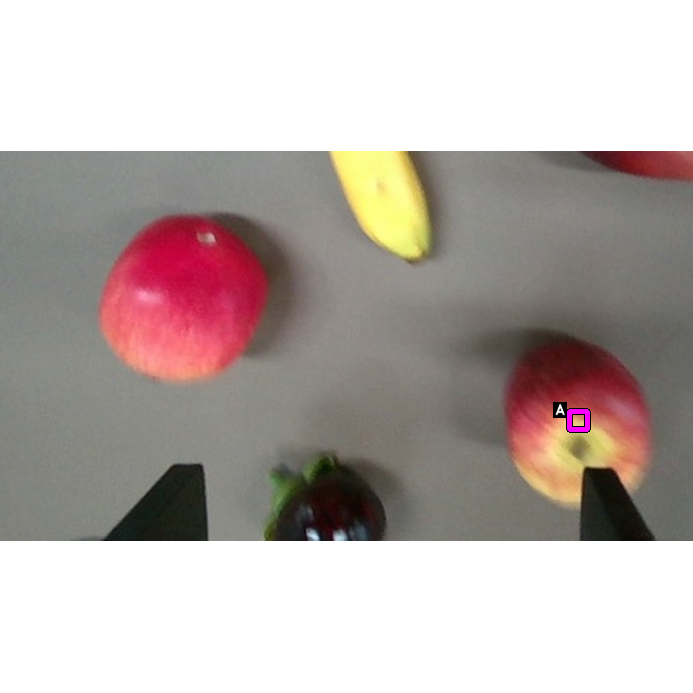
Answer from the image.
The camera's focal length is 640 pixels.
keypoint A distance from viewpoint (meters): 0.28
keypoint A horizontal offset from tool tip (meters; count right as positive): 0.07
